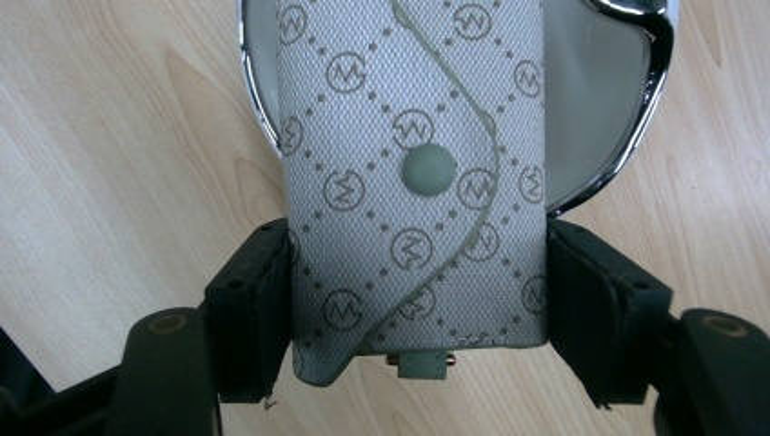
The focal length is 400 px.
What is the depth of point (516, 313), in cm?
8.6
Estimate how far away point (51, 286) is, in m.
0.184
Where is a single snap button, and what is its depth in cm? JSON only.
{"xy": [413, 182], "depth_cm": 8.2}
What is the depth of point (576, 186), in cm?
12.3
